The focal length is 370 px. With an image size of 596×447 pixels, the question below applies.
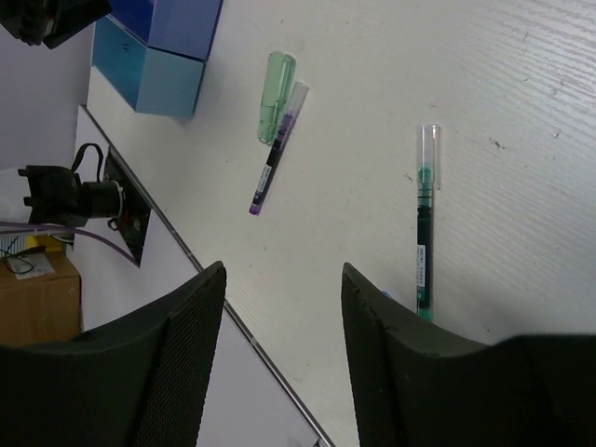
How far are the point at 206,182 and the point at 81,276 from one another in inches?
25.05

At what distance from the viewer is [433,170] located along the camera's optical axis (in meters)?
0.25

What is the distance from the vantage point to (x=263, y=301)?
0.40 m

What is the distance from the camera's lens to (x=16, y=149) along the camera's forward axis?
2.487 feet

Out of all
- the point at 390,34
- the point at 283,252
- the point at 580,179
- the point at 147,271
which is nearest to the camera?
the point at 580,179

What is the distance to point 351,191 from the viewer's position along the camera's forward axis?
0.999 feet

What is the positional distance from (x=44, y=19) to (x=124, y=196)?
0.34 metres

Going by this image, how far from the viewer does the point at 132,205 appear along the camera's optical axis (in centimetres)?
61.9

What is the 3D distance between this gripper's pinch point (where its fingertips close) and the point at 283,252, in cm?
22.1

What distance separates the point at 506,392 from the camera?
0.04m

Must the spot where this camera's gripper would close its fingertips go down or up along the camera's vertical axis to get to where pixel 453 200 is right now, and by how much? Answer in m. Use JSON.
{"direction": "up", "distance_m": 0.036}

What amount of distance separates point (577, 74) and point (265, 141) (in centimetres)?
24.9

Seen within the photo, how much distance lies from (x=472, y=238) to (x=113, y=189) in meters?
0.57

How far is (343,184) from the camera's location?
0.31m

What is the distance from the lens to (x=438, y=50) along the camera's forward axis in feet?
0.80

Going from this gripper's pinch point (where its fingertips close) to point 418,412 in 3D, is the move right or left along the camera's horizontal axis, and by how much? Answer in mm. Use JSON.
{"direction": "right", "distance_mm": 26}

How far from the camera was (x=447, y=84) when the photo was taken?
0.24 m

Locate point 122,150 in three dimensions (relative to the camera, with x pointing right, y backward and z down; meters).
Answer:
(-0.313, -0.644, -0.140)

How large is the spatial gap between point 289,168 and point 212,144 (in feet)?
0.45

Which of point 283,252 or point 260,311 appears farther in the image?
point 260,311

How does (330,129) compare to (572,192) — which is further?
(330,129)

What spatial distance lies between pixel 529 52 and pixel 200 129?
358 mm

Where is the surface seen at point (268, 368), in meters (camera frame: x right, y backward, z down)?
(-0.033, -0.401, 0.153)

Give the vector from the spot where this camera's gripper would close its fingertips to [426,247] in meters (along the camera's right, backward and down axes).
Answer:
(0.096, -0.106, -0.004)

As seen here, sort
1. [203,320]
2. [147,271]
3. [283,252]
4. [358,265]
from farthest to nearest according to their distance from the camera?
[147,271]
[283,252]
[358,265]
[203,320]

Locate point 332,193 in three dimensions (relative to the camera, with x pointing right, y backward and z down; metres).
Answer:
(0.030, -0.318, -0.031)

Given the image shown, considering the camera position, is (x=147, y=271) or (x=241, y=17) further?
(x=147, y=271)
